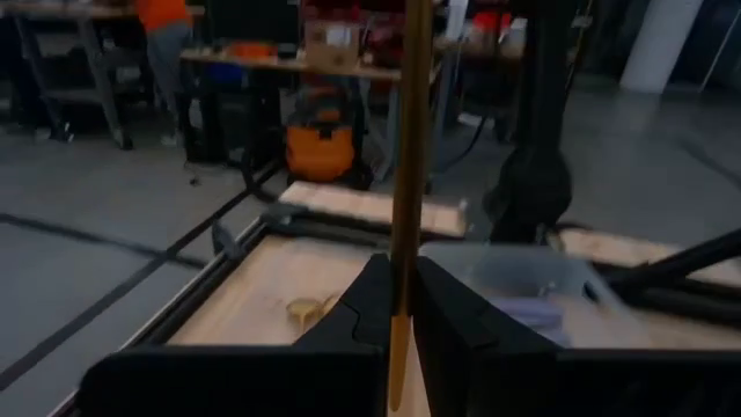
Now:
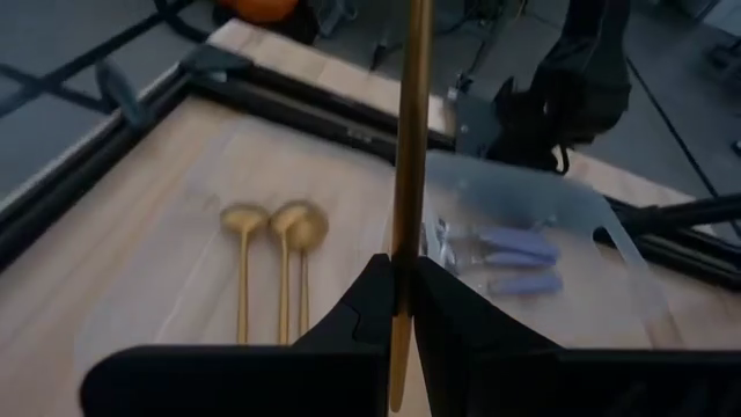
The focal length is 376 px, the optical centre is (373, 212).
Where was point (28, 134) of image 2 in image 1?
[152, 296]
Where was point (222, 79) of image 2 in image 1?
[287, 223]
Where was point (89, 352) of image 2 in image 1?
hidden
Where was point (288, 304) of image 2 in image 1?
hidden
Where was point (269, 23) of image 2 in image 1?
[333, 179]
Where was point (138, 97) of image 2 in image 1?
[235, 240]
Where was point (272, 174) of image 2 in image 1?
[323, 279]
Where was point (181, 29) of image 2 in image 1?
[262, 197]
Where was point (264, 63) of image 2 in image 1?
[316, 207]
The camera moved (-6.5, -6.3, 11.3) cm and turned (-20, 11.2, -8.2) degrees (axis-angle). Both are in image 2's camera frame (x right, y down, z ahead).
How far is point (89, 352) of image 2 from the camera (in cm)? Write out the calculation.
In image 1: hidden, so can't triangulate
Depth by eye ≈ 22.5 cm
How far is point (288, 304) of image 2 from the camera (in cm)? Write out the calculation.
In image 1: hidden, so can't triangulate
Depth by eye ≈ 28.0 cm
